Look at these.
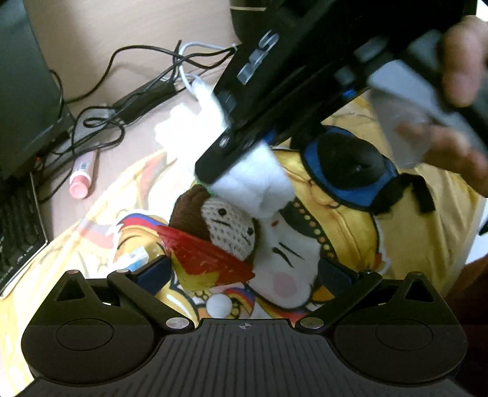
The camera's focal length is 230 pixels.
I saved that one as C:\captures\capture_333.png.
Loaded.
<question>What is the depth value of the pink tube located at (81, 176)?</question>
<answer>~24.6 centimeters</answer>
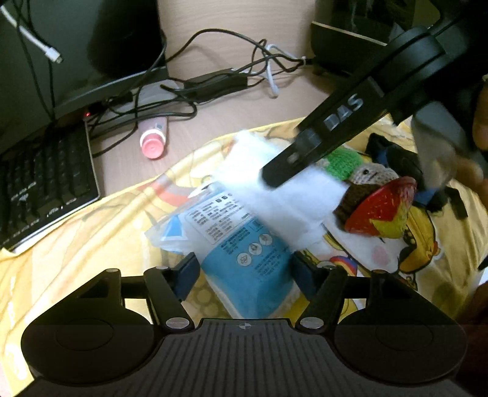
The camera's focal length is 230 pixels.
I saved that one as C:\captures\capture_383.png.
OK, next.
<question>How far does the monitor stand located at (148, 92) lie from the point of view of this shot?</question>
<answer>~33.4 centimeters</answer>
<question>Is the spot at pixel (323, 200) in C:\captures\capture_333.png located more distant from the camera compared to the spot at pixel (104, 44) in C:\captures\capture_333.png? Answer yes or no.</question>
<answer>no</answer>
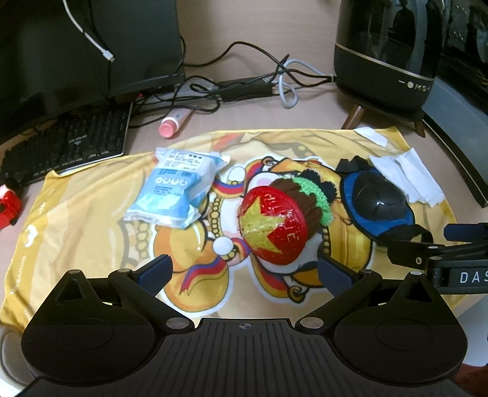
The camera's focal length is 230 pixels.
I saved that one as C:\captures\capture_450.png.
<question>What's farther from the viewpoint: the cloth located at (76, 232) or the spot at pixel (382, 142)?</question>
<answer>the spot at pixel (382, 142)</answer>
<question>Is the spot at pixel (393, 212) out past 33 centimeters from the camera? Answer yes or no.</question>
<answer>no</answer>
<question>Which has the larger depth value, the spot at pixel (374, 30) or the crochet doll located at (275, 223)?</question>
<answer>the spot at pixel (374, 30)</answer>
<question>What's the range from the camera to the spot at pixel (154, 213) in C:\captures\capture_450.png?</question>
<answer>~22.7 centimeters</answer>
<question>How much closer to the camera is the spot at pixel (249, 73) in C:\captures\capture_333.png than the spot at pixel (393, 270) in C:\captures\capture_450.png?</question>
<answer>14.1 centimeters</answer>
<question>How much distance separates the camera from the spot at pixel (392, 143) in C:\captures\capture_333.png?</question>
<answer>~8.1 centimeters</answer>
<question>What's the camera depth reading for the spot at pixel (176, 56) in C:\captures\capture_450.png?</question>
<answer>~30.2 centimeters</answer>
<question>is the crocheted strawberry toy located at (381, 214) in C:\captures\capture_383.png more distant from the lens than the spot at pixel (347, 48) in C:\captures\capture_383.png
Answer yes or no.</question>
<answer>no</answer>
